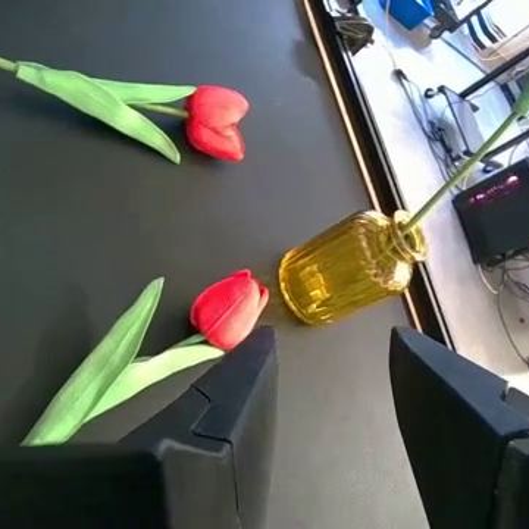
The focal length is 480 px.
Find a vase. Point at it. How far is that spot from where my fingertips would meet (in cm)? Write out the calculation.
Where the fingertips would meet: at (347, 345), depth ≈ 10.9 cm
Vase: at (346, 271), depth ≈ 30.2 cm
Ahead = object depth - fingertip depth = 30.2 - 10.9 = 19.3 cm
Right of the fingertips ≈ 1.8 cm
Down from the fingertips ≈ -1.4 cm
Distance = √(ahead² + right² + down²) = √(19.3² + 1.8² + (-1.4)²) = 19.4 cm
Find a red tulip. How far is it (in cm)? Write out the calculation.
Pixel: (228, 306)
Edges: (204, 334), (256, 282)
Size in pixels = √((256 - 204)² + (334 - 282)²) = 74 px
Real size ≈ 4.0 cm
Distance from the camera = focal length × real size / size in pixels = 480 × 4.0 / 74 = 25.9 cm
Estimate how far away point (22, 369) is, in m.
0.205
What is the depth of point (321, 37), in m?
0.541
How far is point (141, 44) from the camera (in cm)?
33.7
